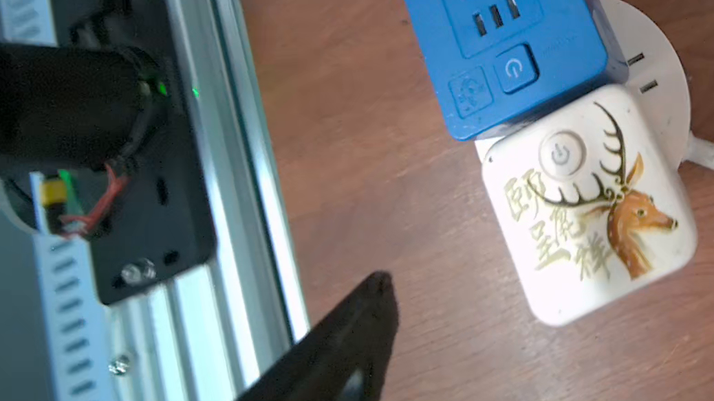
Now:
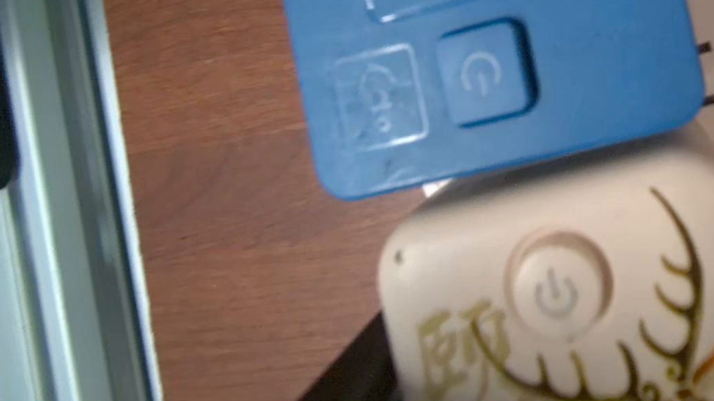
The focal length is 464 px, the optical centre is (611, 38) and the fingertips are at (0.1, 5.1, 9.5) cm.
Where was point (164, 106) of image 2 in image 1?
[311, 181]
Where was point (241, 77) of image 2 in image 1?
[360, 149]
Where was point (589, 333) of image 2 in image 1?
[578, 172]
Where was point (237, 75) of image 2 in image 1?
[357, 149]
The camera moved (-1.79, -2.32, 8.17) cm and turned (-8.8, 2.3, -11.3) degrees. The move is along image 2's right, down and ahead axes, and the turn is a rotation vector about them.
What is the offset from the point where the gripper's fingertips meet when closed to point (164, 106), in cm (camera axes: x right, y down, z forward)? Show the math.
In image 1: (311, 181)
Lens distortion: small
Without the rotation = (311, 181) rotated by (8.8, -2.3, 11.3) degrees = (276, 47)
Shift in x = 276 - 164 = 112 px
Pixels from centre = 276 - 611 = -335 px
Depth = (focal length * move right - pixels from centre * move ahead) / shift = (464 * (-1.79) - (-335) * 8.17) / 112 = (-830.56 - (-2736.95)) / 112 = 1906.39 / 112 = 17.0 cm
Right of the camera = (x - centre x) * depth / focal length = (164 - 611) * 17.0 / 464 = -16.4 cm
Down from the camera = (y - centre y) * depth / focal length = (106 - 38) * 17.0 / 464 = 2.5 cm
Offset = (right, down, depth) - fingertips = (-16.4, 2.5, 17.0) - (0.1, 5.1, 9.5) = (-16.5, -2.6, 7.5) cm
Between the fingers? no
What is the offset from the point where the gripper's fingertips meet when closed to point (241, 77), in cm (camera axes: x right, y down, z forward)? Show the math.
In image 1: (360, 149)
Lens distortion: small
Without the rotation = (360, 149) rotated by (8.8, -2.3, 11.3) degrees = (330, 25)
Shift in x = 330 - 241 = 89 px
Pixels from centre = 330 - 611 = -281 px
Depth = (focal length * move right - pixels from centre * move ahead) / shift = (464 * (-1.79) - (-281) * 8.17) / 89 = (-830.56 - (-2295.77)) / 89 = 1465.21 / 89 = 16.5 cm
Right of the camera = (x - centre x) * depth / focal length = (241 - 611) * 16.5 / 464 = -13.2 cm
Down from the camera = (y - centre y) * depth / focal length = (77 - 38) * 16.5 / 464 = 1.4 cm
Offset = (right, down, depth) - fingertips = (-13.2, 1.4, 16.5) - (0.1, 5.1, 9.5) = (-13.3, -3.7, 7.0) cm
Between the fingers? no
